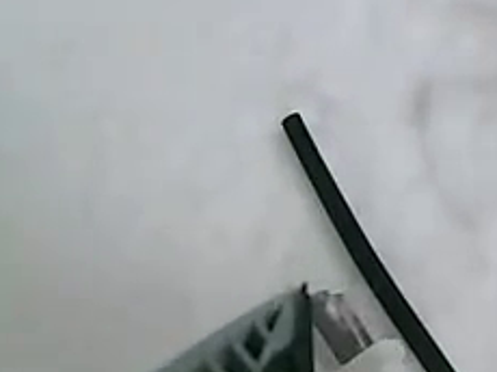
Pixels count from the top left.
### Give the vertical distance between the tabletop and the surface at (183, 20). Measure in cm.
Its height is 0.0 centimeters.

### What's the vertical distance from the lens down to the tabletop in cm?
It's 20.9 centimeters up.

